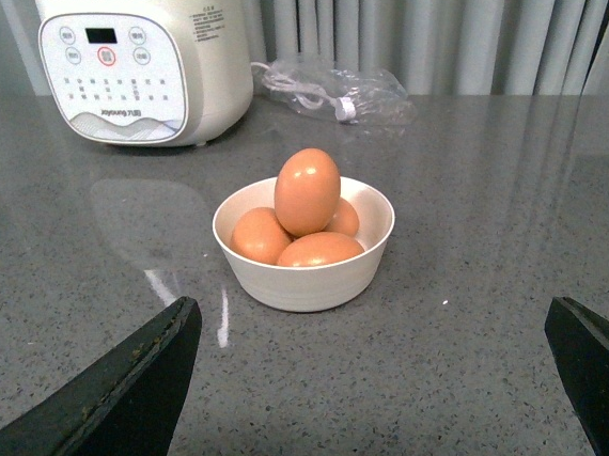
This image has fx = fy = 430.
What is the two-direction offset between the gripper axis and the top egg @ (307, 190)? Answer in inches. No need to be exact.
Shift 1 inch left and 2 inches down.
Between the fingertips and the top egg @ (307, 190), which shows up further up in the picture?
In the picture, the top egg @ (307, 190) appears further up.
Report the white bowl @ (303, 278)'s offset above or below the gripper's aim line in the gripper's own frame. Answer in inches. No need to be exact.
Go 3 inches down.
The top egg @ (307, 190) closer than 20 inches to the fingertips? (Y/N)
Y
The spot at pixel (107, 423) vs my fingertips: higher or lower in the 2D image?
The spot at pixel (107, 423) is lower in the 2D image.
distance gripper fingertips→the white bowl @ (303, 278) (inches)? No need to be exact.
5 inches in a straight line.
